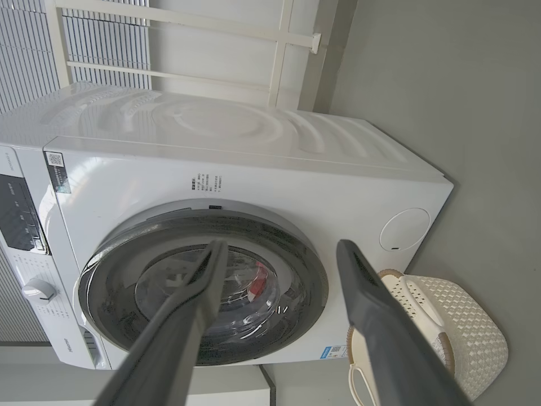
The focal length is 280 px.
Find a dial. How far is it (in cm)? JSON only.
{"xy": [40, 290], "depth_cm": 52.0}
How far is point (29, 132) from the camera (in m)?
0.416
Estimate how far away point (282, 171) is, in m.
0.456
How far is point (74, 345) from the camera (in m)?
0.647
